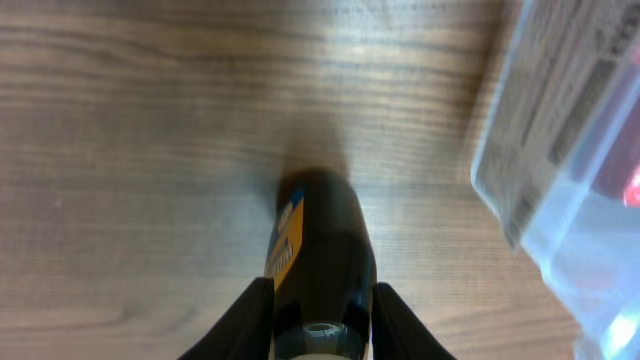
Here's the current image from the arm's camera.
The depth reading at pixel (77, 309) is 19.6 centimeters.
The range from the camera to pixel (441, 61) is 14.3 centimeters.
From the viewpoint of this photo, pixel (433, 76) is 14.6 centimeters away.
